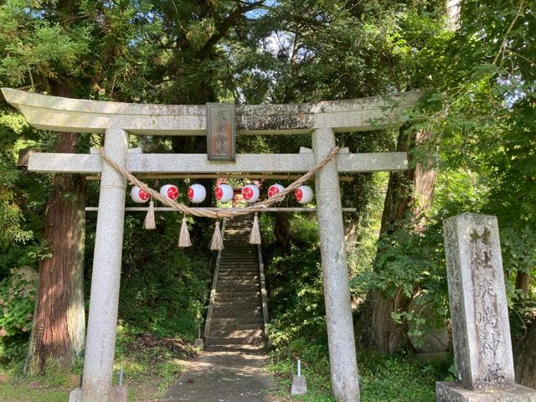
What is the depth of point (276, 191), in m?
5.883
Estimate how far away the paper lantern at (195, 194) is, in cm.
580.5
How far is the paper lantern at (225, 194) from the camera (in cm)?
580.1
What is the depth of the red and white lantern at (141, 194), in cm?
584.0
